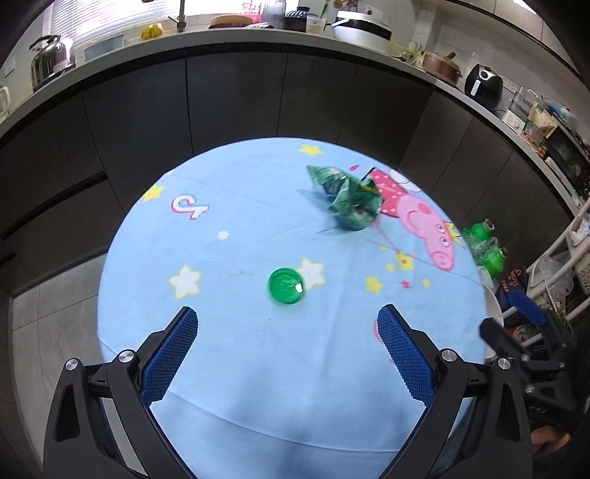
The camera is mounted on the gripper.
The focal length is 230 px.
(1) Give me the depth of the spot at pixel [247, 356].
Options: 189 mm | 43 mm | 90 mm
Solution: 189 mm
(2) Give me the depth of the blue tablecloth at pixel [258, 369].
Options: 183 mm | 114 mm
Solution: 183 mm
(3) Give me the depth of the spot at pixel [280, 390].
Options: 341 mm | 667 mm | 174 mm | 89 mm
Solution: 174 mm
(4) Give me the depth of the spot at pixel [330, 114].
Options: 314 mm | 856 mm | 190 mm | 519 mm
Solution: 856 mm
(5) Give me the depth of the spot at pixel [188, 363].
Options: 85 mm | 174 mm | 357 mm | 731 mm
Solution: 174 mm
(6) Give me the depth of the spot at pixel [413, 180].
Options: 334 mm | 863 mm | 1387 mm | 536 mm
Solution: 1387 mm
